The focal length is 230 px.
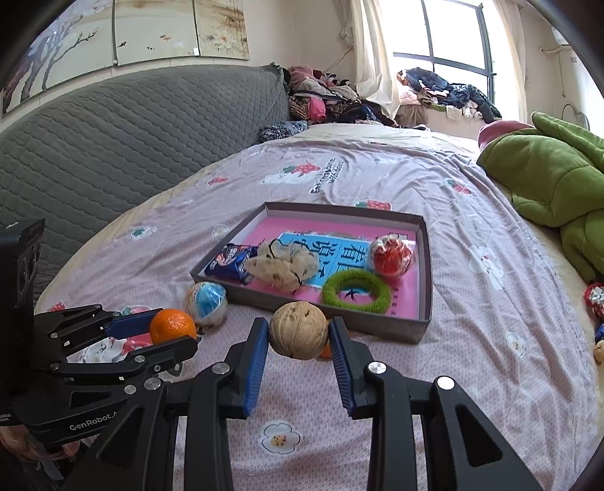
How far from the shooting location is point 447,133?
6.387 feet

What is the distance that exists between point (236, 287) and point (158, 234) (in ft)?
1.076

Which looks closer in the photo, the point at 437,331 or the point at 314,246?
the point at 437,331

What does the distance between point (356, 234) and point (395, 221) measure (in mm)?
75

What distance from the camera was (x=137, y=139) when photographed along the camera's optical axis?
61.8 centimetres

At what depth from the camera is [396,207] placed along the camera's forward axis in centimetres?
43.5

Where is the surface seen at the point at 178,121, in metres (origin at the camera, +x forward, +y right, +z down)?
(0.769, -0.530, -0.625)

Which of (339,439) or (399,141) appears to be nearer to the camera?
(339,439)

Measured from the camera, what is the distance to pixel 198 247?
0.390 meters

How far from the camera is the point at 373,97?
5.777 ft

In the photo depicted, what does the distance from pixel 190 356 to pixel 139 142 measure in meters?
0.891

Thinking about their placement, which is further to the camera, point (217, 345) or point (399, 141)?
point (399, 141)

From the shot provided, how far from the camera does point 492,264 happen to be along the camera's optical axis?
0.892 ft

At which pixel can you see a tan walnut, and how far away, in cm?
(298, 331), 10.9 cm

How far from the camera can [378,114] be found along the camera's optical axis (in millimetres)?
1793

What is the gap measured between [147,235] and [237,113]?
100.7 cm

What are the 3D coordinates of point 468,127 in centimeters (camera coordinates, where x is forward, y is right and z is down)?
(177.8, 192.8, -156.6)

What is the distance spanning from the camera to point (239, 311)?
27.2 centimetres
